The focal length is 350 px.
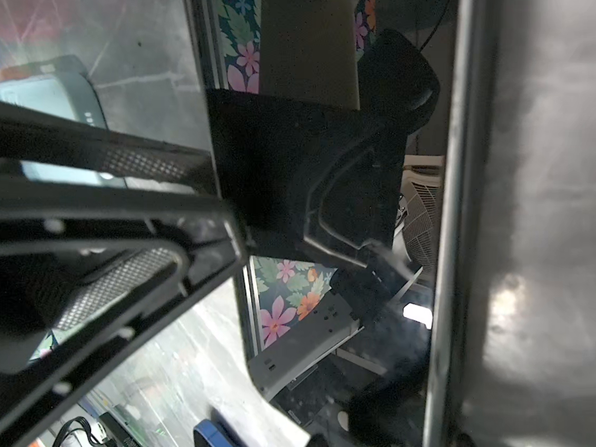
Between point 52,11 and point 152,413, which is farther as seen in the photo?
point 152,413

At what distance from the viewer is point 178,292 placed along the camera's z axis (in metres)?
0.101

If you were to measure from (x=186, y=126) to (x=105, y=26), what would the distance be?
2.08 inches

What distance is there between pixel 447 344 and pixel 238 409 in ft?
0.500

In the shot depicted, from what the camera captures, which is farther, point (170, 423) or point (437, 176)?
point (170, 423)

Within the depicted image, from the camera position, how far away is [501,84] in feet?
0.179

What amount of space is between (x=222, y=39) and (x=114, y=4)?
72mm

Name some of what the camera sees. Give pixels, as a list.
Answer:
- pale translucent phone case (48, 102)

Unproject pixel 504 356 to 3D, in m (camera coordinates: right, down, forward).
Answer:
(0.045, 0.028, 0.068)

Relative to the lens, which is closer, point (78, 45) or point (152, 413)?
point (78, 45)

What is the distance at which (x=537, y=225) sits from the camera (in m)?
0.056

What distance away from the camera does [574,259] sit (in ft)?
0.173

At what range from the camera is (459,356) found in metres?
0.076

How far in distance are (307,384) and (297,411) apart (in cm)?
1.3

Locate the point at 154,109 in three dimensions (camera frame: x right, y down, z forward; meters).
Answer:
(-0.050, -0.039, 0.152)

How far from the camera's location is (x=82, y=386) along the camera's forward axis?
0.088 m

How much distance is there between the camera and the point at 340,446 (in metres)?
0.108

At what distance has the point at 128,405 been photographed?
1.369 ft
